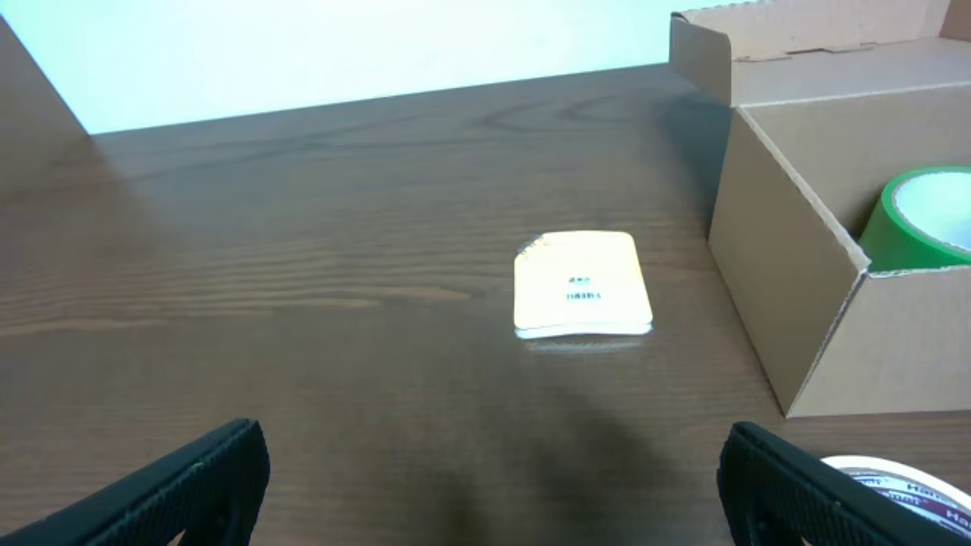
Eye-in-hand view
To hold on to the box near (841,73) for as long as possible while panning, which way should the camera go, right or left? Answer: Right
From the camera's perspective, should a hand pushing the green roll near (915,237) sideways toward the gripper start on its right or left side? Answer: Right
